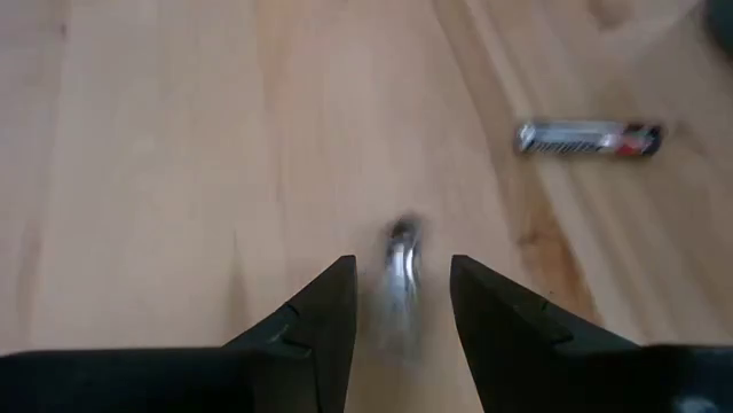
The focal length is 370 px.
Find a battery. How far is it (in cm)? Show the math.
Location: (614, 138)
Edge pixels: (517, 134), (661, 140)
Apparent size = √((661 - 517)² + (140 - 134)²) = 144 px
True size ≈ 4.4 cm
Depth = focal length × true size / apparent size = 370 × 4.4 / 144 = 11.3 cm
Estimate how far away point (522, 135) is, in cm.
12.5
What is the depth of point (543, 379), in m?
0.059
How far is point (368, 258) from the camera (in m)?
0.117
